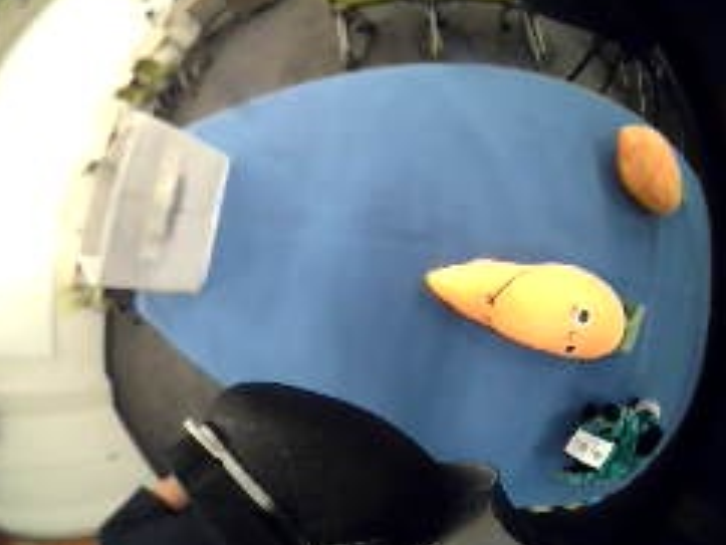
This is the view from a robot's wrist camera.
(1) Compute the depth of the surface at (x=182, y=341) in camera coordinates.
Solution: 30.0 cm
(2) Compute the depth of the surface at (x=453, y=146) in camera coordinates.
Solution: 22.5 cm
(3) Compute the depth of the surface at (x=323, y=118) in camera coordinates.
Solution: 26.7 cm
(4) Compute the depth of the surface at (x=405, y=179) in camera coordinates.
Solution: 23.7 cm
(5) Compute the depth of the surface at (x=387, y=155) in camera coordinates.
Solution: 24.3 cm
